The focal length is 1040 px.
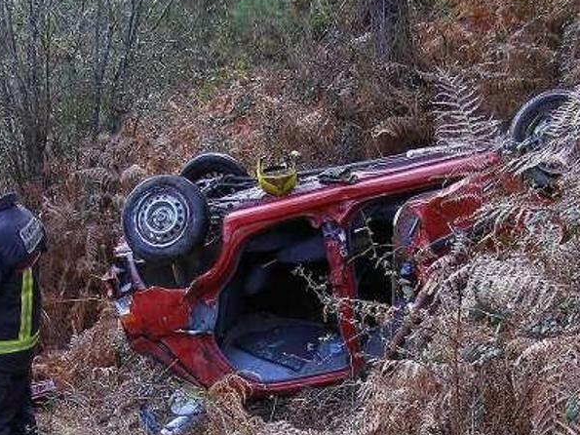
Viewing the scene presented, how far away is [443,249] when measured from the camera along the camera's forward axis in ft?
16.8

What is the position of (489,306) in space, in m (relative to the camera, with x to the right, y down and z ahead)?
(0.71, 0.32, 3.72)

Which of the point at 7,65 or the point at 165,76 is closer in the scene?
the point at 7,65

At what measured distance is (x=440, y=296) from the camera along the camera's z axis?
13.1 ft

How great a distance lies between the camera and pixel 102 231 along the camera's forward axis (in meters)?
8.54

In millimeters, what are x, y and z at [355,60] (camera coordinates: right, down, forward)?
(561, -1344, 8972)

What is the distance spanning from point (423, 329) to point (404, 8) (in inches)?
217

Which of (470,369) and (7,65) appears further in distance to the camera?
(7,65)

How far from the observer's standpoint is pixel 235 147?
9595mm

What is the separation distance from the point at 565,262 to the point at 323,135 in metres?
5.13

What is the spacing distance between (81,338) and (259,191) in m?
1.98

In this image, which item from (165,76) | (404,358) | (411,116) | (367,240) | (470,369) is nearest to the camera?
(470,369)

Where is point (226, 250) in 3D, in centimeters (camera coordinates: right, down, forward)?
(-34, 18, 564)

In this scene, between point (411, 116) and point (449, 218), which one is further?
point (411, 116)

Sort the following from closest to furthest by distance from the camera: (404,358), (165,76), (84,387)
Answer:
(404,358), (84,387), (165,76)

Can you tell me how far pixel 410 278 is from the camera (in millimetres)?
5059

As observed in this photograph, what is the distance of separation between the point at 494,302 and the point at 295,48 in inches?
276

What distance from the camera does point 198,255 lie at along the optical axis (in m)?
5.78

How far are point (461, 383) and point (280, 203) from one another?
7.08 ft

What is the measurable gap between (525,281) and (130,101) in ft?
22.9

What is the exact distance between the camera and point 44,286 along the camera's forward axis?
27.5 feet

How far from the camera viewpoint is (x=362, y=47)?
890 centimetres

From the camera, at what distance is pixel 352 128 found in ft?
28.2
